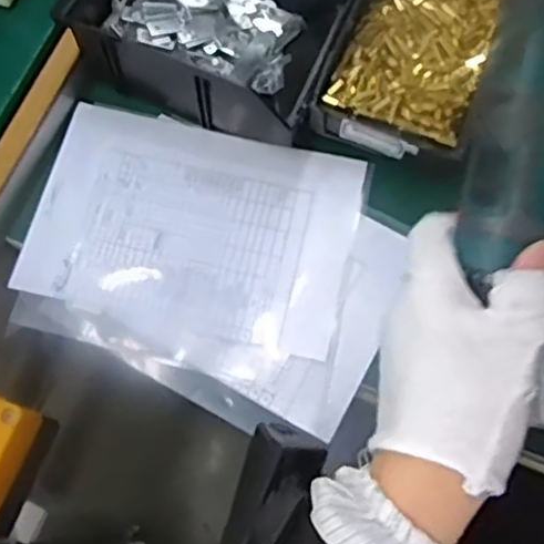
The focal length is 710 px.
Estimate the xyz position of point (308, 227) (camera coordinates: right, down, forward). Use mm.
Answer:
(24, -30, 473)

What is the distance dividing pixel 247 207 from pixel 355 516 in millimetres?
236

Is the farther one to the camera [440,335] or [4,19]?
[4,19]

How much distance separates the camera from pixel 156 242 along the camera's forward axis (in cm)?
47.1

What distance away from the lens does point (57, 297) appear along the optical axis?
45.5 cm

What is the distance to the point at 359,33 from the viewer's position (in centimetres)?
46.5

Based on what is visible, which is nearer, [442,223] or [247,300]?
[442,223]

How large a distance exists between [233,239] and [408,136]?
5.18 inches

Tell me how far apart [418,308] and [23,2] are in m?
0.37

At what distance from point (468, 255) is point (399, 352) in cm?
5.4

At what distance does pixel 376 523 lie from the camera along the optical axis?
0.29 m

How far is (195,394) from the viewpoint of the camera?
0.44m

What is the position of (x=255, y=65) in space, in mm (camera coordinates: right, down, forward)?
(-12, -147, 496)

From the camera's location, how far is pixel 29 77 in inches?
18.28

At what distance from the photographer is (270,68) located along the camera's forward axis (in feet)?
1.61

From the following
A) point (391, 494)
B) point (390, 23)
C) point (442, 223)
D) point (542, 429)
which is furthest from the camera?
point (390, 23)

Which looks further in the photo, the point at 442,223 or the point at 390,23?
the point at 390,23

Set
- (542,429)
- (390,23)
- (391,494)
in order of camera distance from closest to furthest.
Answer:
(391,494) < (542,429) < (390,23)

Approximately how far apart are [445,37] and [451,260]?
0.23m

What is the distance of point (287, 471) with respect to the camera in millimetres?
331

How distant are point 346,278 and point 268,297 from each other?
52 millimetres

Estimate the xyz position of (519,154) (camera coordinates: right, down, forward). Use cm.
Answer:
(10.5, -5.0, 30.2)

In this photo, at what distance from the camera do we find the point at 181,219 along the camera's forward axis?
47.6 centimetres
